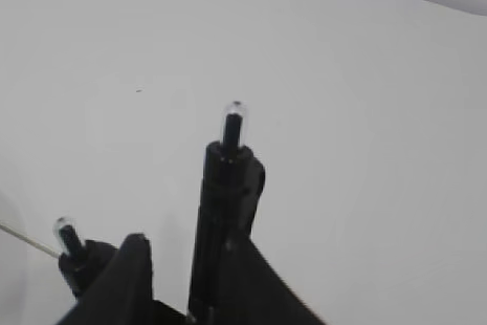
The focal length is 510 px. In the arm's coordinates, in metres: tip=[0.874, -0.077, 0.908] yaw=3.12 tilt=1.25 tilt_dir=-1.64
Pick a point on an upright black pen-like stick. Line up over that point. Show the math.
Upright black pen-like stick: pixel (226, 181)
Spot straight below the gripper: (165, 318)
Error right in the image ≈ 0.008 m
Error up in the image ≈ 0.008 m
Image right, in the arm's axes = (cos(yaw), sin(yaw)) = (cos(3.12), sin(3.12)) = (-1.000, 0.022)
Image up, in the arm's axes = (-sin(yaw), cos(yaw)) = (-0.022, -1.000)
Move = error right × image right + error up × image up = 0.008 × (-1.000, 0.022) + 0.008 × (-0.022, -1.000) = (-0.008, -0.008) m
Target = tip + move = (0.874, -0.077) + (-0.008, -0.008) = (0.866, -0.085) m
Distance to move = √((-0.008)² + (-0.008)²) = 0.011 m
Lined up to begin with (within 0.02 m)? 0.011 < 0.02, so yes
